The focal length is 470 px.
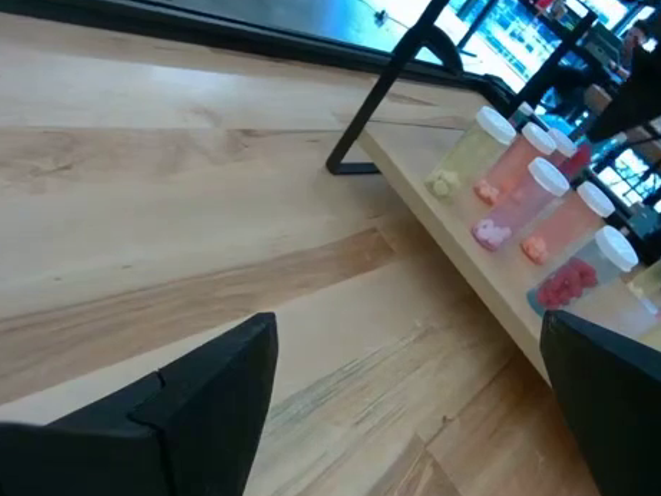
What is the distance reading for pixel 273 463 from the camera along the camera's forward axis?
185mm

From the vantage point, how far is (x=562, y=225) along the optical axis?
0.30 m

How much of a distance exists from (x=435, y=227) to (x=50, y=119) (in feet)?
0.71

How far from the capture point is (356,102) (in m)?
0.44

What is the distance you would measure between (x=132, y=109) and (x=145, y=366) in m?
0.16

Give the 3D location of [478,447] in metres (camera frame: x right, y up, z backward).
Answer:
(0.079, -0.107, -0.241)

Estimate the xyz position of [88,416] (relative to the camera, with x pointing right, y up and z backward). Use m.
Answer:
(-0.032, -0.022, -0.063)

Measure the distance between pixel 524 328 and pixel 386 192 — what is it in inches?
6.01

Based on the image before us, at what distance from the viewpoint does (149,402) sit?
0.218 feet

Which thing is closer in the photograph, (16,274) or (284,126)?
(16,274)

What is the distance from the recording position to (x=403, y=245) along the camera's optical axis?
32.6 centimetres

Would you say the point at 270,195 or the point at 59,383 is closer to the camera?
the point at 59,383

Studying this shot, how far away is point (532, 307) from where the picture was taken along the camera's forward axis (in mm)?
278

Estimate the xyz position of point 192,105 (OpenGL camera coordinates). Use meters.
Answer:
(-0.088, 0.092, -0.309)

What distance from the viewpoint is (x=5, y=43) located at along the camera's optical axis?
10.26 inches

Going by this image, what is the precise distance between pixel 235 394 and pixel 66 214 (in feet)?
0.55

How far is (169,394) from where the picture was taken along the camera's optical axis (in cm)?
6.8

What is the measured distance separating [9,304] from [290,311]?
0.378 ft

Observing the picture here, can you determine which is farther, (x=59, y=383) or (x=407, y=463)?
(x=407, y=463)

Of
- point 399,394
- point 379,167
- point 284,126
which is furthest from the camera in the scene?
point 284,126

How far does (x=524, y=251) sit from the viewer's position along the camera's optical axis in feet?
1.04

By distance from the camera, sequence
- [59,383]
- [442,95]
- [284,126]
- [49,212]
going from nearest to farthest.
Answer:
[59,383], [49,212], [284,126], [442,95]

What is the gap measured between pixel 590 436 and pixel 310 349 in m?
0.16
